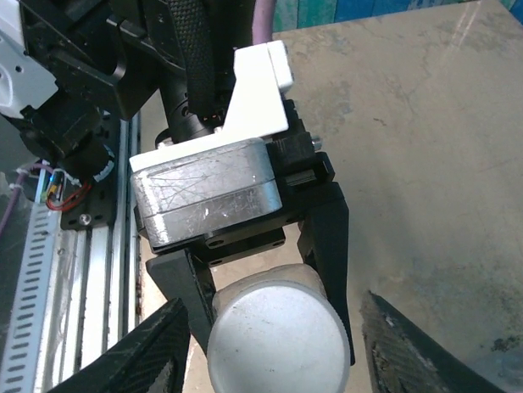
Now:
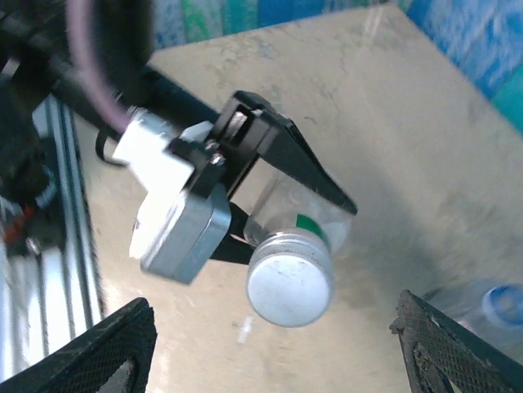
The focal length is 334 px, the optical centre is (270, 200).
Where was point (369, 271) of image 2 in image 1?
[429, 300]
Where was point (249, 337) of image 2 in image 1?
hidden
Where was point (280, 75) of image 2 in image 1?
[353, 72]
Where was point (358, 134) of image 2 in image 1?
[434, 142]
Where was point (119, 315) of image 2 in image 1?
on the gripper
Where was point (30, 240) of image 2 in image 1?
[83, 216]
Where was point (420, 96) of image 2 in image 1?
[516, 105]
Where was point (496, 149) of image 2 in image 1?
out of view
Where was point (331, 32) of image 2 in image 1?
[416, 29]
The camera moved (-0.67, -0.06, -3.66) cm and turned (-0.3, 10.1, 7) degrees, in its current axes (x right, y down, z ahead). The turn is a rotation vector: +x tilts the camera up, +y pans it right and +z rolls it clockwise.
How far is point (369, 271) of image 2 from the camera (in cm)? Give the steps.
Match in image 1: (429, 300)
Lens distortion: small
Without the rotation = (429, 300) rotated by (0.3, -10.1, -7) degrees = (372, 276)
Disparity in y = 276 - 271 = 5 px, too small to triangulate
Depth ≈ 44.4 cm
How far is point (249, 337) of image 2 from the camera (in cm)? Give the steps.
Match in image 1: hidden, so can't triangulate
Depth ≈ 39.6 cm
